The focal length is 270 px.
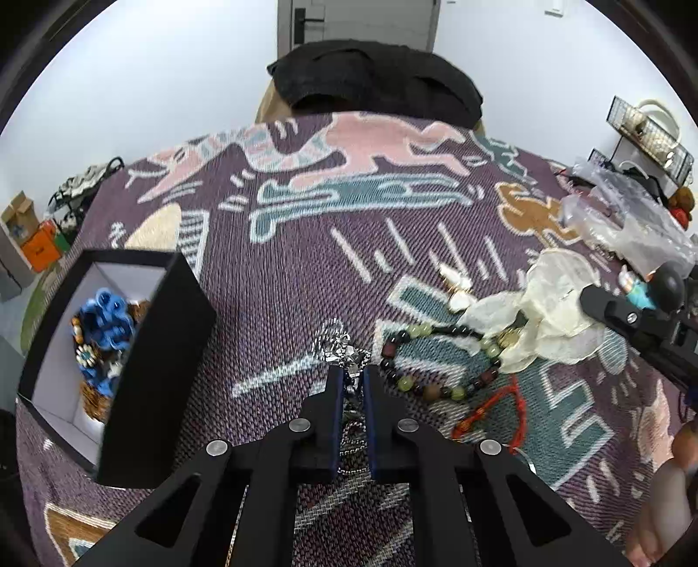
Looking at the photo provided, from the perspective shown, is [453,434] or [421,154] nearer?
[453,434]

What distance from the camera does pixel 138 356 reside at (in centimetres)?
8.5

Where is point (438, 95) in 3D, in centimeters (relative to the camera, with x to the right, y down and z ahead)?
(18.4, -43.8, 41.8)

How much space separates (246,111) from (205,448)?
64.63 inches

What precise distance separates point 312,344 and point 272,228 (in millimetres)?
111

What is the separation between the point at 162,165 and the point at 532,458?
1.598ft

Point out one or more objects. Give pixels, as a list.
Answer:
- silver chain (349, 356)

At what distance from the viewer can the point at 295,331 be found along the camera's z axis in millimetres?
159

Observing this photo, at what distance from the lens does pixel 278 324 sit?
16.1 cm

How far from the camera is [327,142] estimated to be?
0.989 ft

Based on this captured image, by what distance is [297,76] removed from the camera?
0.37 metres

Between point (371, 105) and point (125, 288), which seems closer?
point (125, 288)

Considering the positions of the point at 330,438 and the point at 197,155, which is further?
the point at 197,155

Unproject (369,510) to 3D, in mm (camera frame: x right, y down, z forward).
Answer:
(9, 102, 104)

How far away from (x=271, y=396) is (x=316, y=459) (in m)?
0.08

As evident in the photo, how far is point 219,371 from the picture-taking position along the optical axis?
140mm

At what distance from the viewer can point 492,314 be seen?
15.3cm

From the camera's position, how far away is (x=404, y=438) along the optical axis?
72 millimetres
